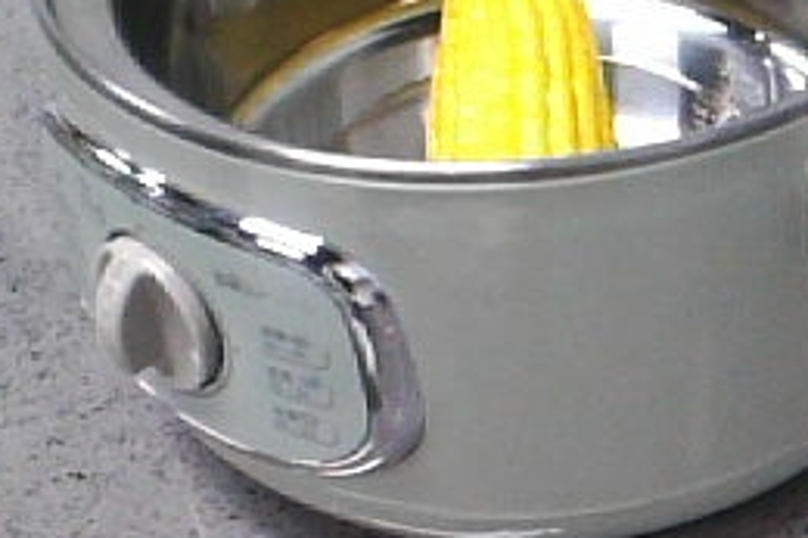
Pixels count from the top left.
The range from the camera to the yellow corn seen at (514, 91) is 39.7 cm.
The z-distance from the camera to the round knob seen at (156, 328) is 35.6 cm.
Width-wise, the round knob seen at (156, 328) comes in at 3.8 cm.
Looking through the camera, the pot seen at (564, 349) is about 33.4 cm away.
